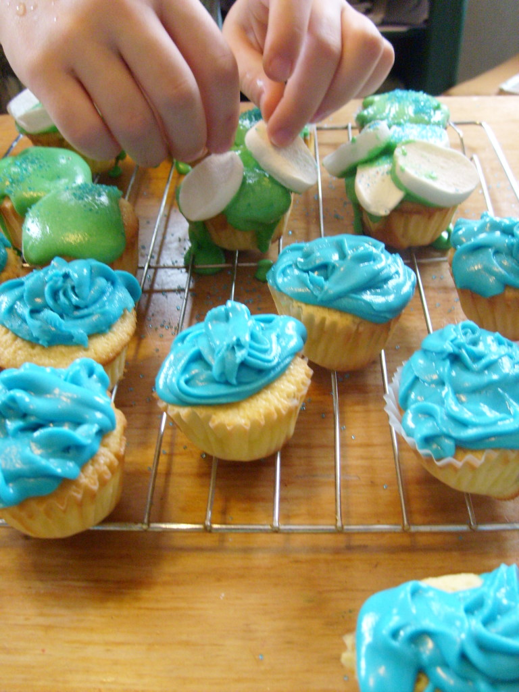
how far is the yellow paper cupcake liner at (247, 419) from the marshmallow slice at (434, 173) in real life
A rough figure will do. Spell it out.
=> Fourteen centimetres
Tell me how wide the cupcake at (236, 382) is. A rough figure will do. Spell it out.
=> Five centimetres
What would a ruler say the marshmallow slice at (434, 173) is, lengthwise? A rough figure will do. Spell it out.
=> Three centimetres
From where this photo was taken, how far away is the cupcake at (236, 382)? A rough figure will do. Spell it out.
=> Twenty-five centimetres
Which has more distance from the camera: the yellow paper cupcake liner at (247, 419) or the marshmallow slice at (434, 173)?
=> The marshmallow slice
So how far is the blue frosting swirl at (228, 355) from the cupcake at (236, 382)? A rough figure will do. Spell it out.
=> One centimetre
